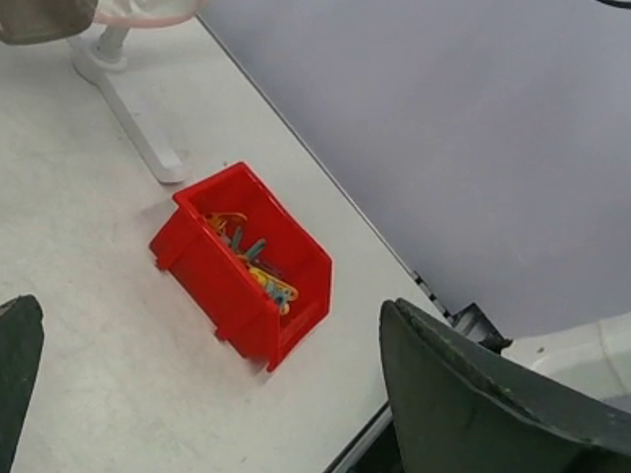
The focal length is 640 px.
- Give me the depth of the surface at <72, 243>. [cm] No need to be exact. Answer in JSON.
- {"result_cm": 56}
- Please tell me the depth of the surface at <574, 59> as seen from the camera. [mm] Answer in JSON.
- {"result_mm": 785}
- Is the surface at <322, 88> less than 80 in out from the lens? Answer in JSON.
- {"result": true}
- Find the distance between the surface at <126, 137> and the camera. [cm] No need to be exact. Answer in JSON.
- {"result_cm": 69}
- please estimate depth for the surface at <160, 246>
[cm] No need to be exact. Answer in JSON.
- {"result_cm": 60}
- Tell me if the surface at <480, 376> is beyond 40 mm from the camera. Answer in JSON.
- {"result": true}
